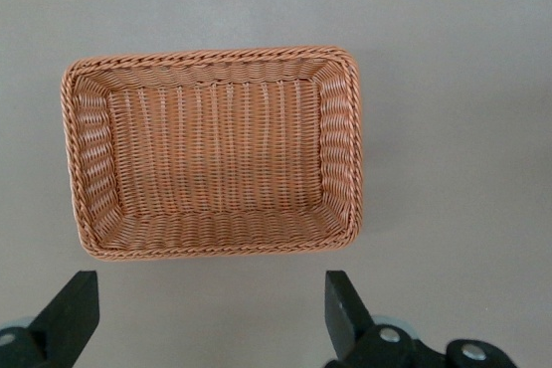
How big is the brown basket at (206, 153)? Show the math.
Actual span ~ 33.7 cm
Edge pixels: (69, 159), (360, 146)
Apparent span = sqrt((360 - 69)**2 + (159 - 146)**2) = 291 px
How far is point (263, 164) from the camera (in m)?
0.51
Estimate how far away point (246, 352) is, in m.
0.54
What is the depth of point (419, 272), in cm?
53.3
